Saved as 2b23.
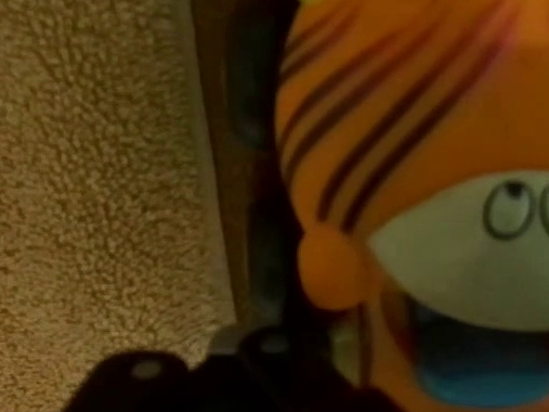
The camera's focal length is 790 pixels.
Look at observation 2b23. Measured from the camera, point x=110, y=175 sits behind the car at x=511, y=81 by 7 cm.
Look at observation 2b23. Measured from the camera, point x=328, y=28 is 13 cm away.
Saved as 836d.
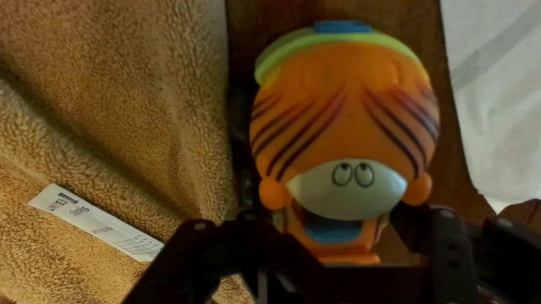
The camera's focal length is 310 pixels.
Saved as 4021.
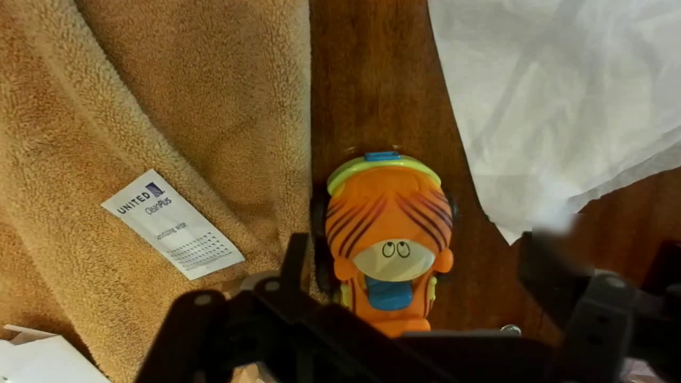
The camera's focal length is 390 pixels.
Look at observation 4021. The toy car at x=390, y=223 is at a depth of 22 cm.
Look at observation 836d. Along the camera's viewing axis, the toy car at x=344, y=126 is 11 cm out.
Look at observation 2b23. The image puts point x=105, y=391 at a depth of 11 cm.
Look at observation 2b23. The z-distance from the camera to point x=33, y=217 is 19 cm.
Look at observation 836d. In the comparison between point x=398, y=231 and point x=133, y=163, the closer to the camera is point x=398, y=231.
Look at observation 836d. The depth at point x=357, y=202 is 12 cm.
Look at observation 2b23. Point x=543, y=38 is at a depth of 11 cm.
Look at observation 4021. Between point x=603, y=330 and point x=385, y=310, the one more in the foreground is point x=603, y=330.
